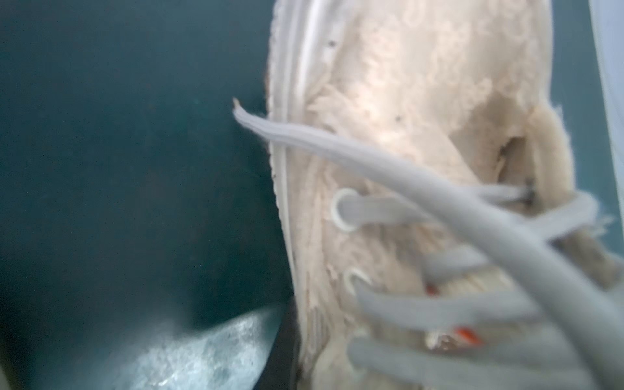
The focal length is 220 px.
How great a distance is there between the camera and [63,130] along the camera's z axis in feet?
0.296

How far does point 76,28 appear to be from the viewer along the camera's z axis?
9.2 centimetres

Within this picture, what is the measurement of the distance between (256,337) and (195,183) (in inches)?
3.18

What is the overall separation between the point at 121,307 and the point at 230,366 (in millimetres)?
57

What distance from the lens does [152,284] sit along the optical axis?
100 mm

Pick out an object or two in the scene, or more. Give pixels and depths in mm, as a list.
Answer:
- shoe (388, 101): 61 mm

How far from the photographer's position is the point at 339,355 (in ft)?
0.221

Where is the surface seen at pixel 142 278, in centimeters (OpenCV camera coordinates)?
(-7.6, 3.7, 9.9)

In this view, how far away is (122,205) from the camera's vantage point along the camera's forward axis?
0.097 metres

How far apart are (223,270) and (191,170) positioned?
0.049 m

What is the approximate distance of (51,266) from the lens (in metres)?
0.088

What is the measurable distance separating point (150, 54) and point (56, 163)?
59mm

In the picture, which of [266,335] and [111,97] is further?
[266,335]

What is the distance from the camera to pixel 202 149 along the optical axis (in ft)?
0.356

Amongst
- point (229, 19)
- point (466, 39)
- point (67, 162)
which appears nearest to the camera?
point (466, 39)

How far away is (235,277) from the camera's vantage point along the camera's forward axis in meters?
0.112

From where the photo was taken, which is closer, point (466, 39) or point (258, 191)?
point (466, 39)

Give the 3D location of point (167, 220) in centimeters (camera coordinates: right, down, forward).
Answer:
(-6.7, 1.3, 10.3)
